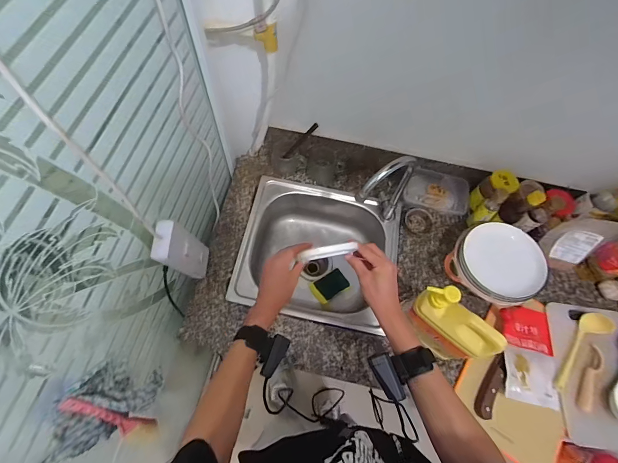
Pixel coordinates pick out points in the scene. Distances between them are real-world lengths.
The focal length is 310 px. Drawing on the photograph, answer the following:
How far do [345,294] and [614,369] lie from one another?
2.070 feet

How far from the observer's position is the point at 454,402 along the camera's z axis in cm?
46.2

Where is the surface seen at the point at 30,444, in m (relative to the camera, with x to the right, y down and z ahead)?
(-0.356, 0.272, 0.389)

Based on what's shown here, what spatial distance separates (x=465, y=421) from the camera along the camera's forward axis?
1.466ft

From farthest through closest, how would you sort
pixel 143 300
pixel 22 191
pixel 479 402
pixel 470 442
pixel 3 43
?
pixel 479 402 > pixel 143 300 > pixel 470 442 > pixel 22 191 > pixel 3 43

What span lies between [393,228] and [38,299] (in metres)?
0.752

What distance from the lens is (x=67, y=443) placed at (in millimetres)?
434

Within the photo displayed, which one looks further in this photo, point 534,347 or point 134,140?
point 534,347

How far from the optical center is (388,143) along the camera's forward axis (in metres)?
0.941

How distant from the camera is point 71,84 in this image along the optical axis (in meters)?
0.330

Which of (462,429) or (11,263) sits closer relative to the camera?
(11,263)

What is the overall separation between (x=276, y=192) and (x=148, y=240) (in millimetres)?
395

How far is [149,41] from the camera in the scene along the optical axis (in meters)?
0.437

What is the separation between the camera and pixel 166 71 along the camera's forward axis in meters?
0.483

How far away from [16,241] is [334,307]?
2.329ft

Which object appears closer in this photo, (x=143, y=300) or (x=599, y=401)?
(x=143, y=300)

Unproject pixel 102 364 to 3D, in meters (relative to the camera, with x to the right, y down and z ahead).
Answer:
(-0.327, 0.209, 0.483)

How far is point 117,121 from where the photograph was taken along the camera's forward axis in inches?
16.21

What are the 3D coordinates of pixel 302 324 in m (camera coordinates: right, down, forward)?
(-0.018, 0.221, 0.750)

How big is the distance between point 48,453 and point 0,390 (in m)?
0.159

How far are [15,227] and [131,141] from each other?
199 millimetres

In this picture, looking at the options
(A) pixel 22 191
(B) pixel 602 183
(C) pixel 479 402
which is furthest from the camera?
(B) pixel 602 183

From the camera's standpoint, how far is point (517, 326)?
77.3 cm
